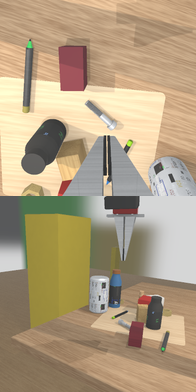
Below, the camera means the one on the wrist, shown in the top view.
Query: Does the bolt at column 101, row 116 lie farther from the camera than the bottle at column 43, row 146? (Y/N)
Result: Y
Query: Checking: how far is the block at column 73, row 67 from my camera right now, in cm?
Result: ~27.6 cm
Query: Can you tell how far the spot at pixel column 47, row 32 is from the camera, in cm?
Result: ~30.7 cm
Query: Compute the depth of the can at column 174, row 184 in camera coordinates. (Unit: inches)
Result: ~11.2 in
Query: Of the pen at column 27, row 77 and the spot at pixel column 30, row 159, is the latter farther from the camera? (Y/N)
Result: N
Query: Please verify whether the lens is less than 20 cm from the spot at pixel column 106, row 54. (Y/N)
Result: N
